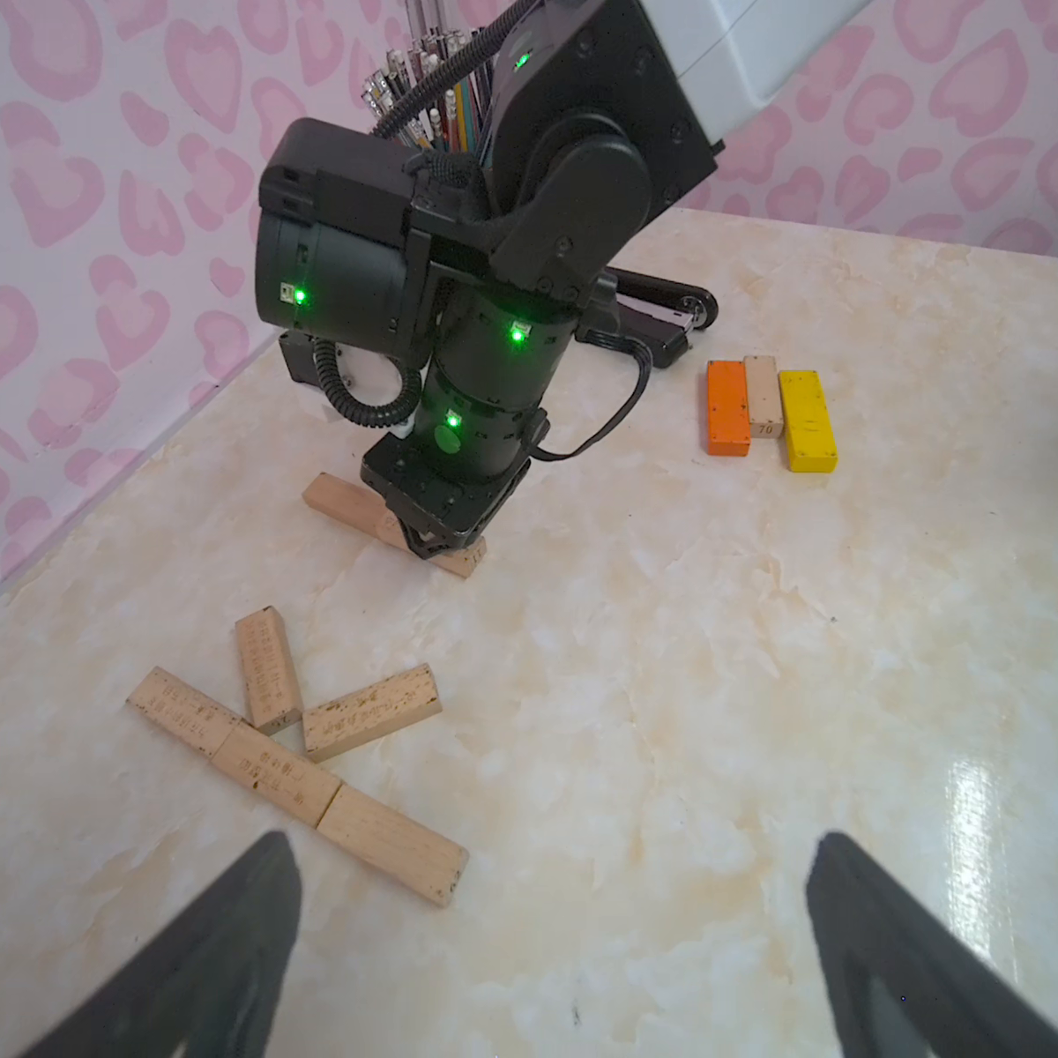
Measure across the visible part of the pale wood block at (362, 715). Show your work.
True size ≈ 7.5 cm
Edge pixels: (305, 739), (435, 687)
Apparent size = √((435 - 305)² + (739 - 687)²) = 140 px
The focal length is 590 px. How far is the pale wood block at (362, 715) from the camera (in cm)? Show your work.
Depth = focal length · true size / apparent size = 590 · 7.5 / 140 = 31.6 cm
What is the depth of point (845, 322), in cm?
51.9
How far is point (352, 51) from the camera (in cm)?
61.2
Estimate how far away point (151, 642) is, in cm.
39.2
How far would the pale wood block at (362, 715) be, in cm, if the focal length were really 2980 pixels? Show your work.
Depth = focal length · true size / apparent size = 2980 · 7.5 / 140 = 159.6 cm
